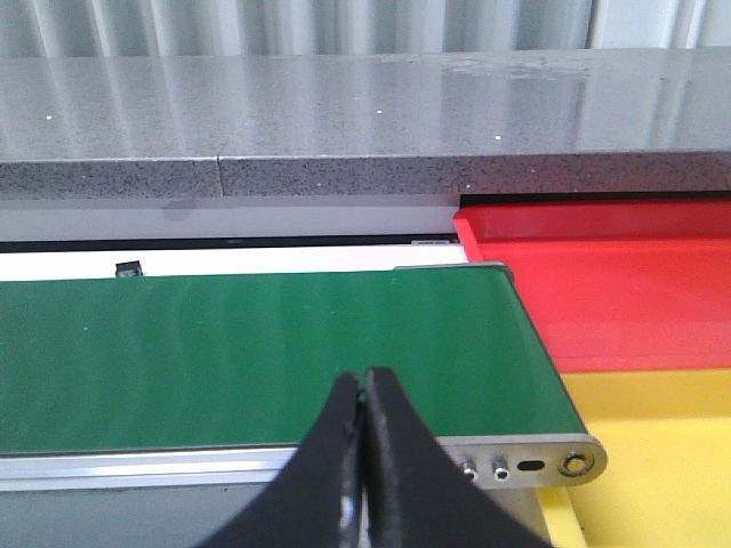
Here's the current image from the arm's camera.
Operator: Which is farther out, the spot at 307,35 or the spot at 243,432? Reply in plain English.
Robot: The farther one is the spot at 307,35.
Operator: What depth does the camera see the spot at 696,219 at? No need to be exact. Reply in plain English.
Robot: The depth is 540 mm.
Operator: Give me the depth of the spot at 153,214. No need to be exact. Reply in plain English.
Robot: Approximately 544 mm.
